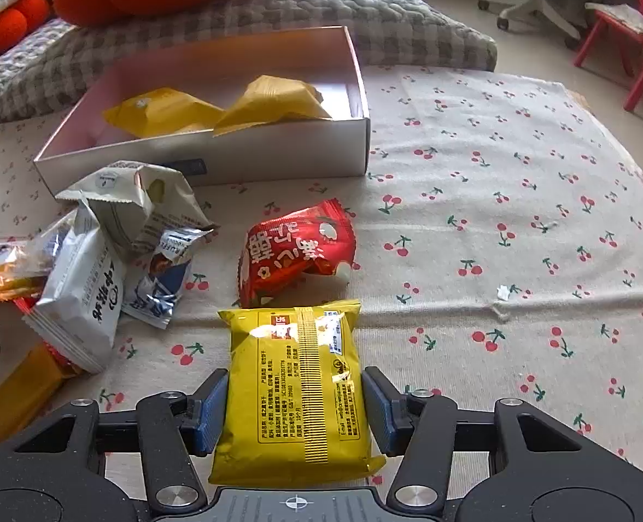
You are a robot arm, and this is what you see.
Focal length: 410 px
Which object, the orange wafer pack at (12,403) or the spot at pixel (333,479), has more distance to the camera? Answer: The orange wafer pack at (12,403).
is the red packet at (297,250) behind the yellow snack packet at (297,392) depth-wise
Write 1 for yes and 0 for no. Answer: 1
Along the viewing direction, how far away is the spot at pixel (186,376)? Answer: About 0.186 m.
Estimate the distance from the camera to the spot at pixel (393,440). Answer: About 0.089 m.
